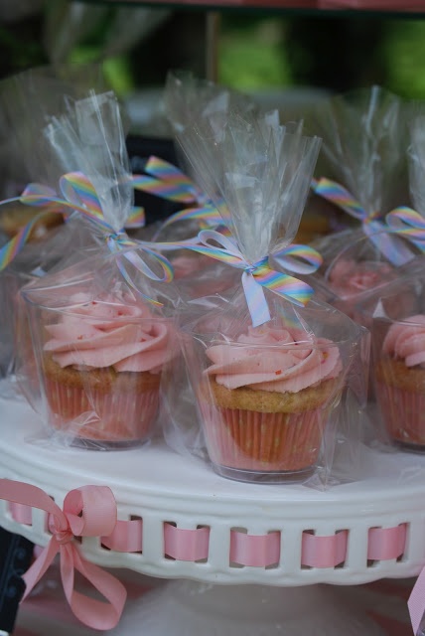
Prompt: Say the depth of the pink frosting swirl at (x=274, y=360).
Response: roughly 68.4 cm

Prompt: Say the depth of the ribbon loop at (x=254, y=274).
Response: roughly 71.3 cm

Prompt: Say the depth of the cupcake at (x=268, y=401).
Response: roughly 69.2 cm

Prompt: Say the depth of the cupcake liner at (x=263, y=438).
Response: roughly 70.2 cm

Prompt: Say the depth of the cellophane wrapper at (x=279, y=345).
Response: roughly 68.4 cm

Prompt: Say the depth of pixel (x=256, y=241).
Response: roughly 70.9 cm

Prompt: The pink frosting swirl at (x=274, y=360) and pixel (x=256, y=241): distance?
Response: roughly 6.6 cm

Prompt: Depth reading at pixel (x=114, y=230)?
Response: roughly 77.7 cm

